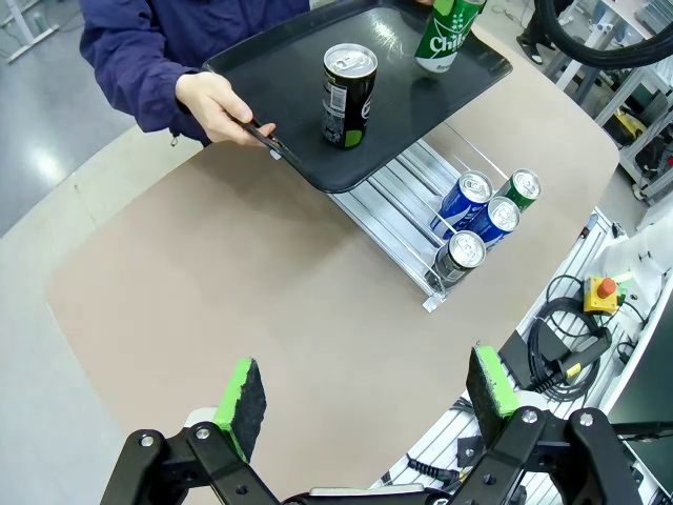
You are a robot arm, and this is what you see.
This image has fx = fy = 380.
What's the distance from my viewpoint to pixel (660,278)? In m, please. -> 0.647 m.
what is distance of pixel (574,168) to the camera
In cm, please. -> 71.6 cm.
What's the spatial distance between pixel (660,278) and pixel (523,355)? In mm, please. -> 399 mm.
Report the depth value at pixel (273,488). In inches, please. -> 18.4 in.
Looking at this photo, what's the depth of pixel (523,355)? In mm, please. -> 703 mm.
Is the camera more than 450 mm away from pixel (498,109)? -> Yes.
